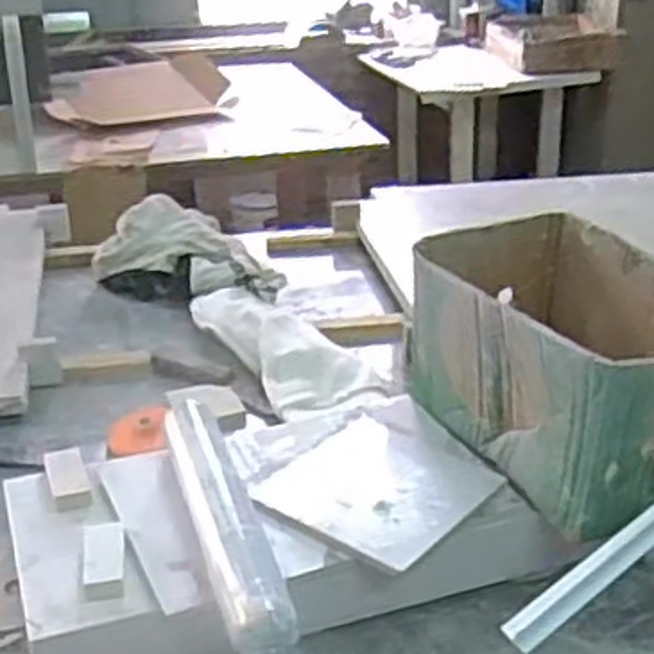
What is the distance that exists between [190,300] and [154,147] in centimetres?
101.3

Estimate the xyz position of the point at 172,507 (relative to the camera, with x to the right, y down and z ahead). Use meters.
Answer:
(-0.121, 0.142, 0.802)

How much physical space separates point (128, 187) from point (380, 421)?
1141mm

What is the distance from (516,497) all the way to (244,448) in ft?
0.77

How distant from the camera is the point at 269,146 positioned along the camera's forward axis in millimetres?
2201

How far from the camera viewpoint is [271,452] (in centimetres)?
86.4

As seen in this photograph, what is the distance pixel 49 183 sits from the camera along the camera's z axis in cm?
203.8

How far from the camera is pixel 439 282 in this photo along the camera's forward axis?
83.9 cm

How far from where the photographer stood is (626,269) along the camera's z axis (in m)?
0.87

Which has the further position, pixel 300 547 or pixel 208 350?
pixel 208 350

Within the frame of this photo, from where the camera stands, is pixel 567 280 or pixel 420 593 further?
pixel 567 280

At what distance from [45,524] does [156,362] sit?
1.134ft

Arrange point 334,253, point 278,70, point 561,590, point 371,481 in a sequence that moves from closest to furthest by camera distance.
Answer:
point 561,590, point 371,481, point 334,253, point 278,70

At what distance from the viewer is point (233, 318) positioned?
3.786 feet

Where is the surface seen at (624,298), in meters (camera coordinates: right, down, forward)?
(0.260, -0.025, 0.875)

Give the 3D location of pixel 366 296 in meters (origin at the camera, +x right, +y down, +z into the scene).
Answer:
(0.050, -0.039, 1.286)

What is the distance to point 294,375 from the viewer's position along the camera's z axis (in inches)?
41.63

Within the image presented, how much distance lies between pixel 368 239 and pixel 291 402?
452 millimetres

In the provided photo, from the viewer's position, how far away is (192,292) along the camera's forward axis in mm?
1257

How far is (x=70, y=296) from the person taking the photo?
128.8cm

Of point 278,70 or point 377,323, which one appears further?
point 278,70

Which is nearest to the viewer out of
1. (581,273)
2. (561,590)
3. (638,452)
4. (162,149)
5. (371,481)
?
(561,590)

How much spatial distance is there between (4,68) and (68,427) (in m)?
1.25
